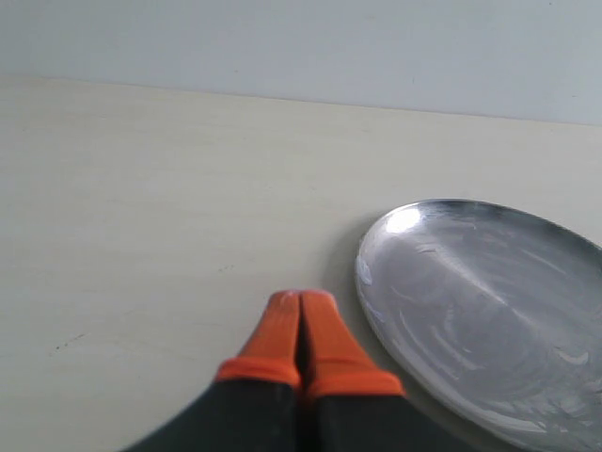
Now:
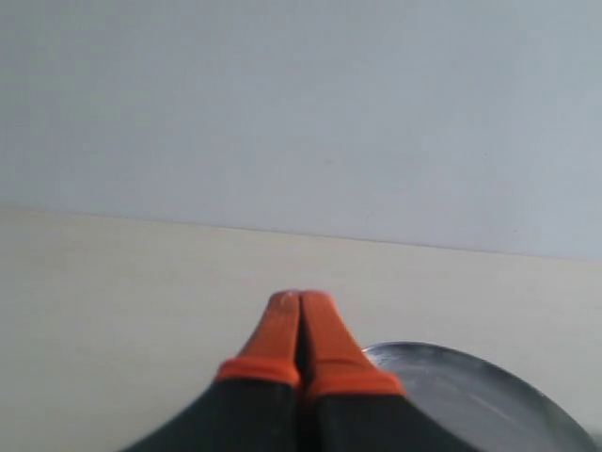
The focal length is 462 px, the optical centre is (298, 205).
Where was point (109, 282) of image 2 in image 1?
[142, 143]
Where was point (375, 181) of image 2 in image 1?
[422, 38]
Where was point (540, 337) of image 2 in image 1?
[598, 200]
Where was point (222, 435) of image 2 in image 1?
on the gripper
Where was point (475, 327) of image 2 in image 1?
[527, 189]
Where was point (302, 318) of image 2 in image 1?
on the gripper
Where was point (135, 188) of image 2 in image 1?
[161, 51]
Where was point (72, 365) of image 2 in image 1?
[111, 214]
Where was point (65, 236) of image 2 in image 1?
[93, 101]
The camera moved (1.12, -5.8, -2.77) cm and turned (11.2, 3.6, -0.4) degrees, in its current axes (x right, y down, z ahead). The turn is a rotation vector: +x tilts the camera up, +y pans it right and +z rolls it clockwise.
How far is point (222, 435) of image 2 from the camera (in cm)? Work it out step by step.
Match in image 1: it moves with the camera, so can't triangulate
Estimated depth: about 6.1 cm
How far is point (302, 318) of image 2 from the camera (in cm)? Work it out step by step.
Match in image 1: it moves with the camera, so can't triangulate
Estimated depth: about 9.9 cm
